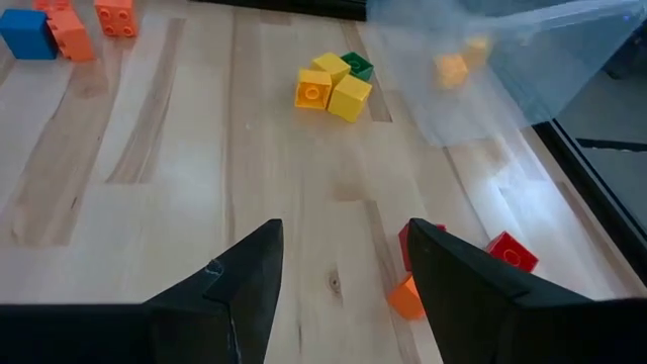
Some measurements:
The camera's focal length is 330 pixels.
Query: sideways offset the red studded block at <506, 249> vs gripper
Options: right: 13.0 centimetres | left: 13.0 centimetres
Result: right: 13.0 centimetres
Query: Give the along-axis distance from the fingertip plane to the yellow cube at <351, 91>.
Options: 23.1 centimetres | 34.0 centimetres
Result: 23.1 centimetres
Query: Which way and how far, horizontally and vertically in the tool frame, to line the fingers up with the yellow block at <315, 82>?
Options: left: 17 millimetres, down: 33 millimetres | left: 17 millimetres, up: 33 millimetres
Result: left: 17 millimetres, up: 33 millimetres
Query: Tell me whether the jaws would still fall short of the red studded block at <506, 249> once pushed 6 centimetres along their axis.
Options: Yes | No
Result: Yes
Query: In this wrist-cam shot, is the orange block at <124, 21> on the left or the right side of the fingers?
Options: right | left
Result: left
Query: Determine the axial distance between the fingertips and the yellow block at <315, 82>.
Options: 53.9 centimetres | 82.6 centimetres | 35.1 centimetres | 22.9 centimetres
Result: 22.9 centimetres
